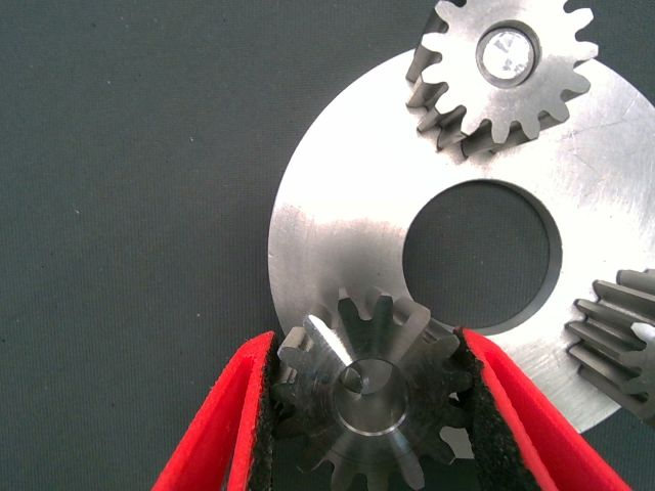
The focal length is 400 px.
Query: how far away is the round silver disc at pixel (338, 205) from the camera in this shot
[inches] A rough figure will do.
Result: 5 in
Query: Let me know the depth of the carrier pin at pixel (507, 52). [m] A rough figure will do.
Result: 0.09 m
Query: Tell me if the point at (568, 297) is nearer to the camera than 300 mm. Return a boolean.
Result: true
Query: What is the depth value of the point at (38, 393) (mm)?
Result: 142 mm
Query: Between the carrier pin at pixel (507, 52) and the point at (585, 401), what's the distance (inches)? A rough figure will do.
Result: 4 in
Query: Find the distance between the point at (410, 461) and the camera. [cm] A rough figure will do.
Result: 8 cm
